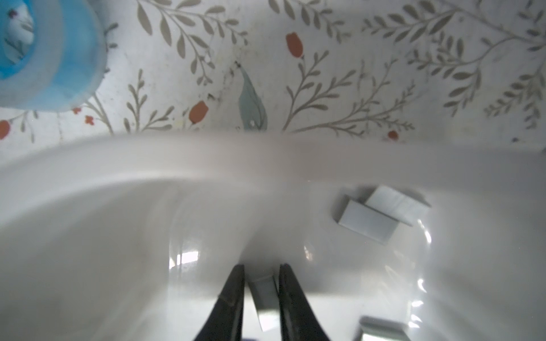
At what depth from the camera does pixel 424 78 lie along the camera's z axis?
0.289 ft

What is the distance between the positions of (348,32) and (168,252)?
12.6 cm

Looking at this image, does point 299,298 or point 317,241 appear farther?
point 317,241

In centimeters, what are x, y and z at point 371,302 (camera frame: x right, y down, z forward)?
(5.8, 6.8, 10.1)

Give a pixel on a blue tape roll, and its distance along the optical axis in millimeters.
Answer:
[44,52], 62 millimeters

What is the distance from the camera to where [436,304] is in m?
0.10

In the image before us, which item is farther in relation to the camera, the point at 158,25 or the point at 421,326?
the point at 421,326

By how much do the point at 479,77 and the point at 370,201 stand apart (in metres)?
0.07

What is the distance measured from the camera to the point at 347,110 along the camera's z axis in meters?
0.09

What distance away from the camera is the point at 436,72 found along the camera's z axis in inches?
3.46

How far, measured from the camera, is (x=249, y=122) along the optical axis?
0.09m

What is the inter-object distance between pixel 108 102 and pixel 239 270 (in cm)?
8.9

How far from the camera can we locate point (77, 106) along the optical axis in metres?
0.08

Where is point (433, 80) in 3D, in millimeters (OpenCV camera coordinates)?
(79, -37, 88)

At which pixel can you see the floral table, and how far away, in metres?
(355, 74), 0.086 metres

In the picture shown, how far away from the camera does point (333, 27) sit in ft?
0.27

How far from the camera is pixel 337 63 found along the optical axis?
85 mm

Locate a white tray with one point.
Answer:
(206, 159)

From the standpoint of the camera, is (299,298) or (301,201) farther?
(301,201)
